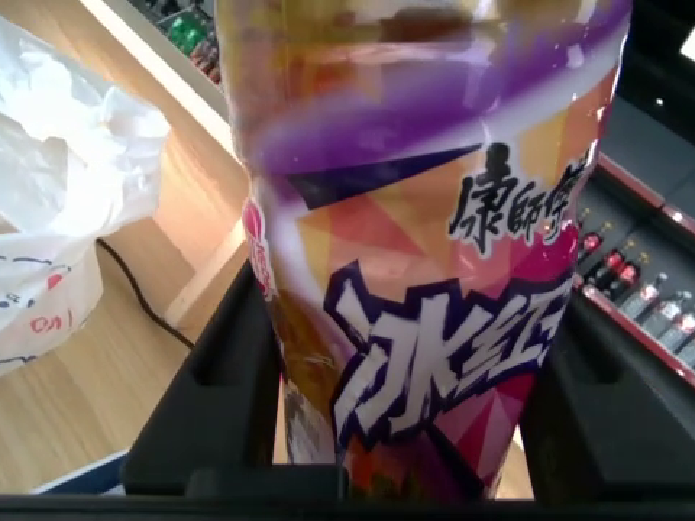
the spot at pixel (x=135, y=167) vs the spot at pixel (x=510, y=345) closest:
spot at pixel (x=510, y=345)
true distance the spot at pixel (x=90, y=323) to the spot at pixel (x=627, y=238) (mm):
1912
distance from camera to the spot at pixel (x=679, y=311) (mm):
1669
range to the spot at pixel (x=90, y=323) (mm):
350
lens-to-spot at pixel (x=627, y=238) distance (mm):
1777
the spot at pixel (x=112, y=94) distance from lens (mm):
316
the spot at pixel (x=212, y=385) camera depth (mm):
80
